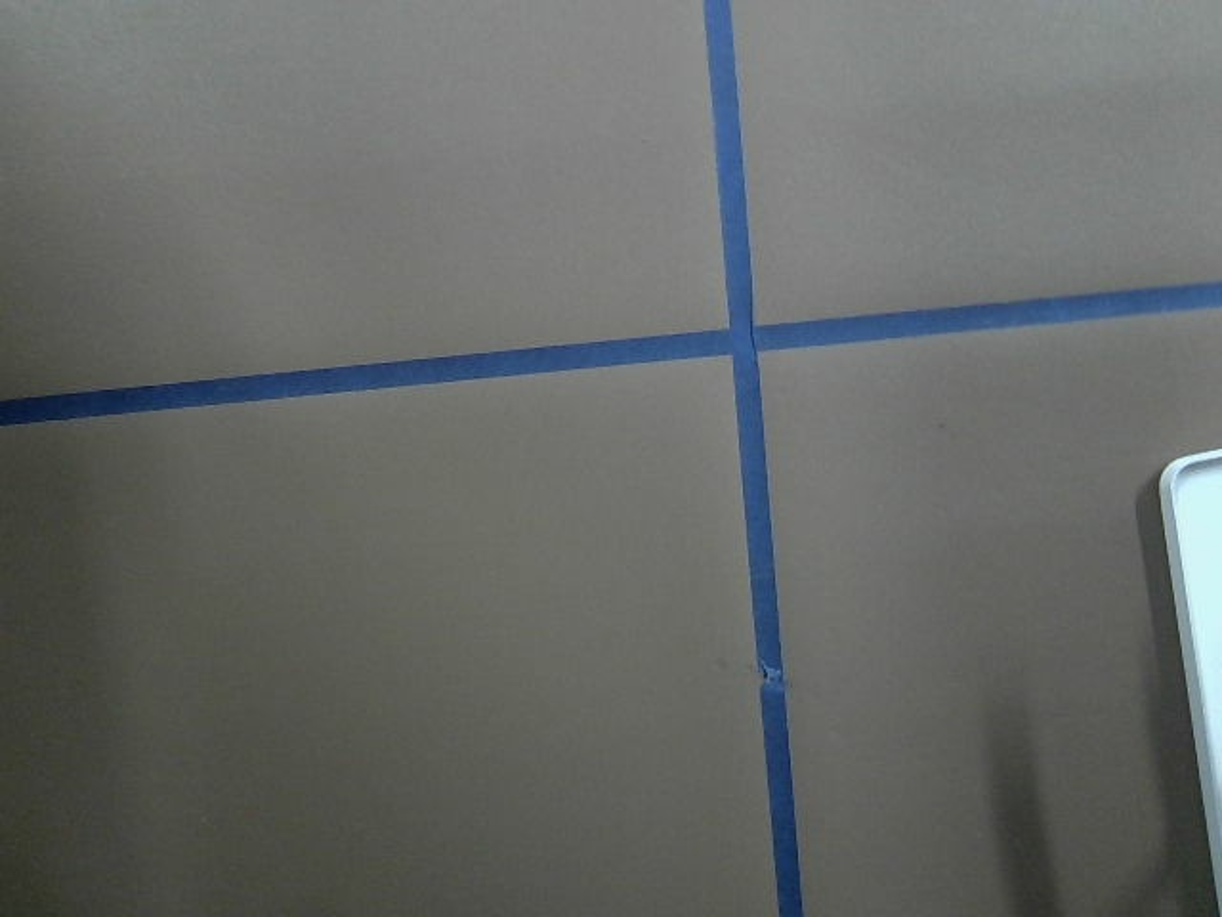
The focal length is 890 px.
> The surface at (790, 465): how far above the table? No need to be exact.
0 cm
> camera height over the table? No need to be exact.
34 cm
